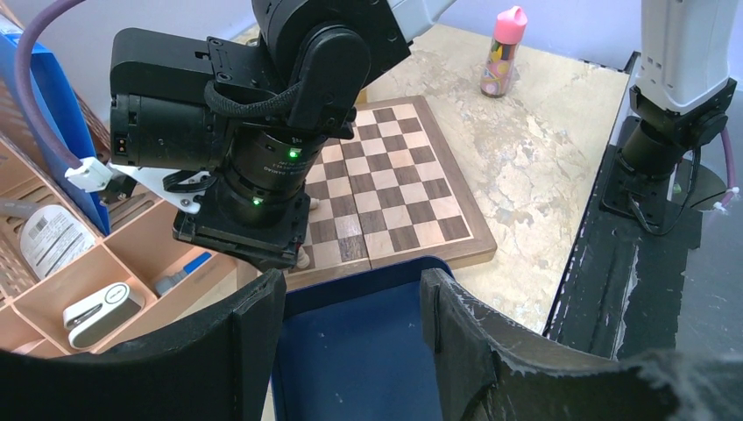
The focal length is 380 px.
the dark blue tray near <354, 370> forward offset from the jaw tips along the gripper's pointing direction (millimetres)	52
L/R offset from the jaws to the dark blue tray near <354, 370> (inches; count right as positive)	-0.6
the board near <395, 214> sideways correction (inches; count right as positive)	1.2
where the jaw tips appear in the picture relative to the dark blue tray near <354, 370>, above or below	above
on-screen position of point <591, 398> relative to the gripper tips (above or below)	below
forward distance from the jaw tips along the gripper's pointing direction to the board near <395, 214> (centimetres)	22.0
